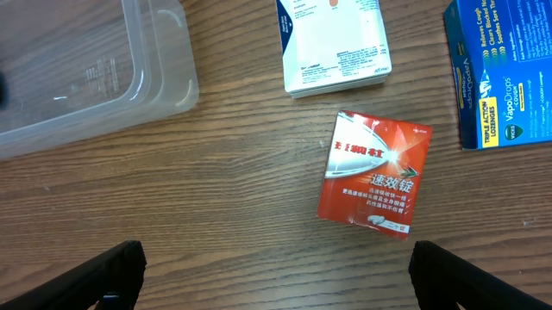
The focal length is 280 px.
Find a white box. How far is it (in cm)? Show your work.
Pixel: (332, 39)
Endpoints: (281, 49), (386, 39)
Apparent span = √((386 - 281)² + (49 - 39)²) = 105 px
Actual span ≈ 7.7 cm
Depth = focal length · actual span / apparent span = 280 · 7.7 / 105 = 20.5 cm
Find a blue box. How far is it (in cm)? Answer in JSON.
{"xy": [499, 73], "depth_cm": 18.8}
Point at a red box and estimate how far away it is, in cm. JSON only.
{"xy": [374, 176], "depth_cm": 21.0}
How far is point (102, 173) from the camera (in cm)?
30.8
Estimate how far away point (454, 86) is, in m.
0.224
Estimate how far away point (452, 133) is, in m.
0.226
